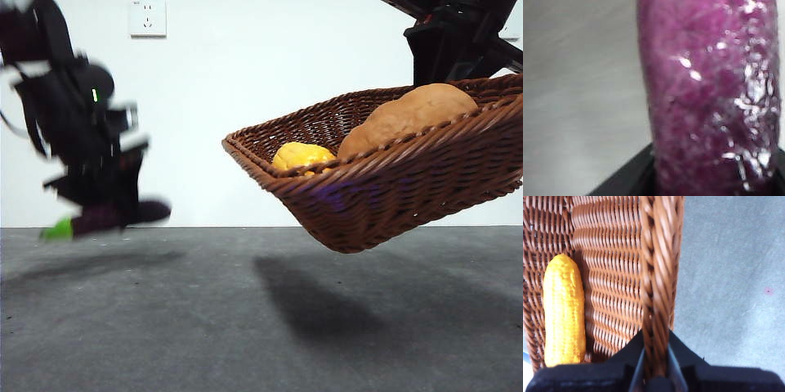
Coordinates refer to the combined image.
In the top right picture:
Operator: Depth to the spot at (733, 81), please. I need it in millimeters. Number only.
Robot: 88
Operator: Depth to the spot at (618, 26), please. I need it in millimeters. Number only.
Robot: 179
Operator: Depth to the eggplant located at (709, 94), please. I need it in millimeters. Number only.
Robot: 88
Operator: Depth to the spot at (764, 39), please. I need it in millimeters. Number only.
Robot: 89
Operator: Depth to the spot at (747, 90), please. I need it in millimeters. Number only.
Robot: 89
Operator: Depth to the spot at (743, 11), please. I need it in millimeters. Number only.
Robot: 87
